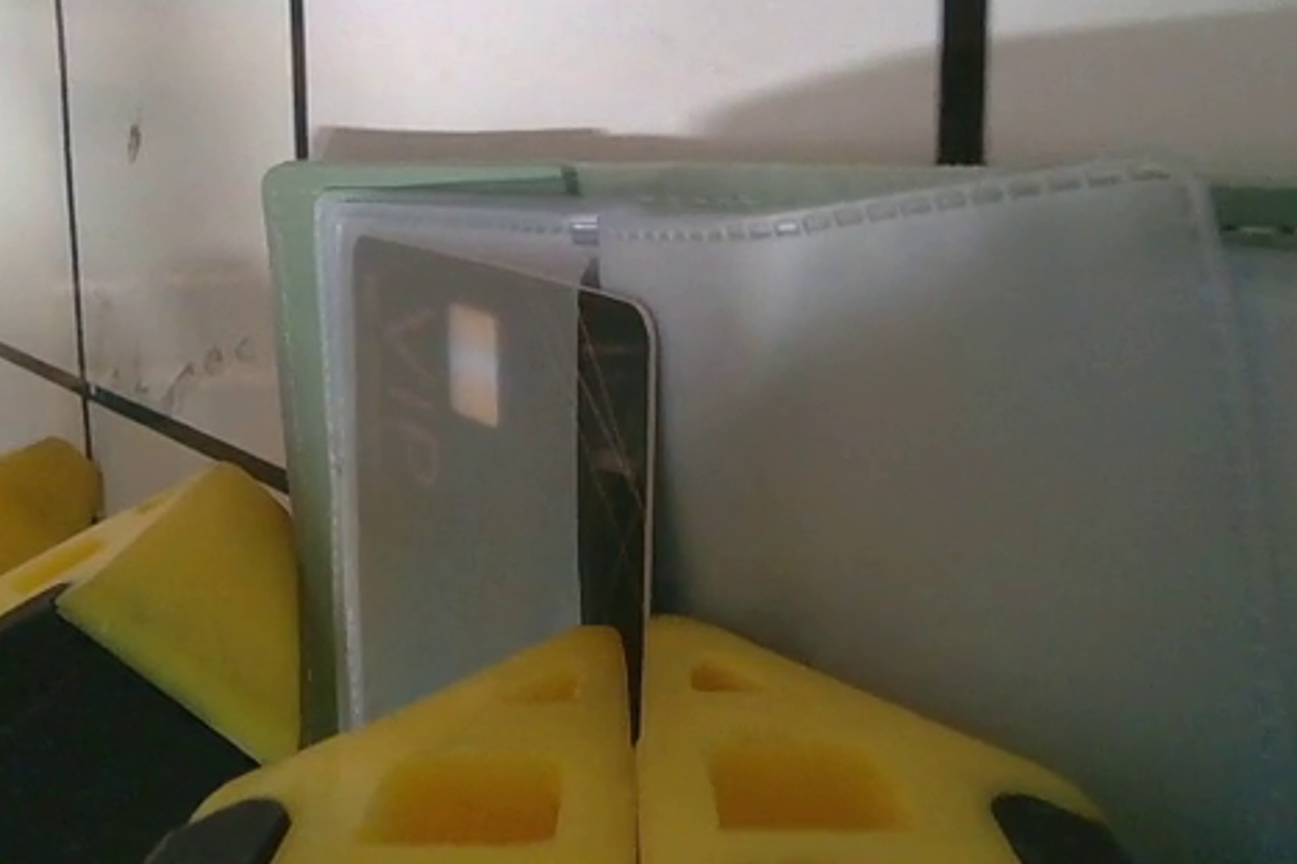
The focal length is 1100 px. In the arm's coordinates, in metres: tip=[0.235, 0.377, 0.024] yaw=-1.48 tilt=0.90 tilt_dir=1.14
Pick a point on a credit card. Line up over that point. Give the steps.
Credit card: at (617, 468)
Spot straight below the gripper: (731, 646)
Offset right in the picture ≈ -0.011 m
Offset up in the picture ≈ 0.016 m
Picture right, in the arm's axes = (cos(yaw), sin(yaw)) = (cos(-1.48), sin(-1.48)) = (0.091, -0.996)
Picture up, in the arm's axes = (-sin(yaw), cos(yaw)) = (0.996, 0.091)
Move = offset right × picture right + offset up × picture up = -0.011 × (0.091, -0.996) + 0.016 × (0.996, 0.091) = (0.015, 0.012) m
Target = tip + move = (0.235, 0.377) + (0.015, 0.012) = (0.250, 0.389) m
Distance to move = √(0.015² + 0.012²) = 0.019 m
Lined up before moving (within 0.02 m)? 0.019 < 0.02, so yes
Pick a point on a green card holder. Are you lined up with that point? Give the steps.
Green card holder: at (945, 440)
Spot straight below the gripper: (731, 646)
Offset right in the picture ≈ 0.023 m
Offset up in the picture ≈ 0.023 m
Picture right, in the arm's axes = (cos(yaw), sin(yaw)) = (cos(-1.48), sin(-1.48)) = (0.091, -0.996)
Picture up, in the arm's axes = (-sin(yaw), cos(yaw)) = (0.996, 0.091)
Move = offset right × picture right + offset up × picture up = 0.023 × (0.091, -0.996) + 0.023 × (0.996, 0.091) = (0.025, -0.021) m
Target = tip + move = (0.235, 0.377) + (0.025, -0.021) = (0.260, 0.356) m
Distance to move = √(0.025² + (-0.021)²) = 0.033 m
Lined up (within 0.02 m)? 0.033 ≥ 0.02, so no
